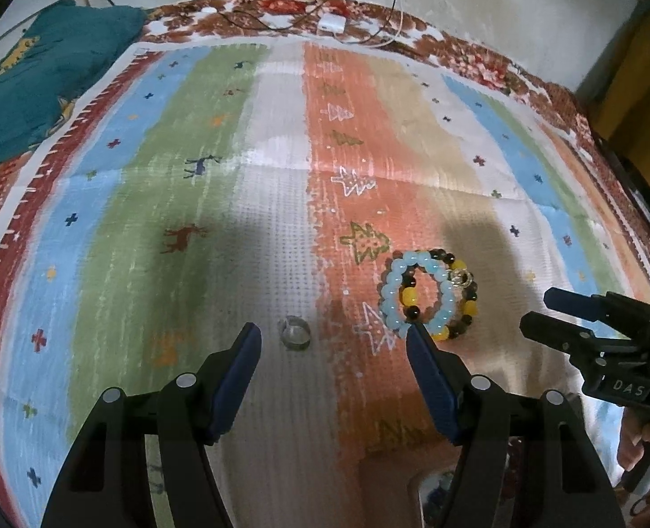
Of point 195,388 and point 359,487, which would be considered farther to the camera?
point 359,487

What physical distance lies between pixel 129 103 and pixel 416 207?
0.405m

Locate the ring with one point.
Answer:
(296, 332)

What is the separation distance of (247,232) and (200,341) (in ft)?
0.285

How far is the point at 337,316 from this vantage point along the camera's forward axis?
17.9 centimetres

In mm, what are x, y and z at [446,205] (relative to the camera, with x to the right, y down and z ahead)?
(124, -60, 257)

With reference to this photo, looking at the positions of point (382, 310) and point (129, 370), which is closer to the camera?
point (129, 370)

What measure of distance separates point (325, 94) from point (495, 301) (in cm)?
32.8

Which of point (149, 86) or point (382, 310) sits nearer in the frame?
point (382, 310)

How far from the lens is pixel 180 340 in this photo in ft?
0.494

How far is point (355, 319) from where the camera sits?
181mm

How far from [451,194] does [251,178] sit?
0.205m

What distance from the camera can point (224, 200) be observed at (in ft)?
0.685

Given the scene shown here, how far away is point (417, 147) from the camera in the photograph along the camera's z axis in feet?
0.986

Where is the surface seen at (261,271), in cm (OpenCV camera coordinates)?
(-4.3, 0.5, 18.5)

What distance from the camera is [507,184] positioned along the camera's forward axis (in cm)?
30.6

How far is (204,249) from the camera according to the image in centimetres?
18.4

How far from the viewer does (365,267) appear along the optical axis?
0.665 feet
